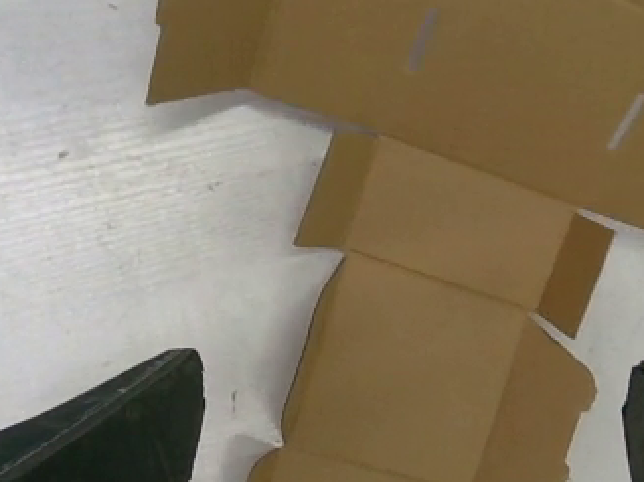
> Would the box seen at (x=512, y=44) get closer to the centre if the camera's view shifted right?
yes
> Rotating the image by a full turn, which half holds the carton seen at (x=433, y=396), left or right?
right
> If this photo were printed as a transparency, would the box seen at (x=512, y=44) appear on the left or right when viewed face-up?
right
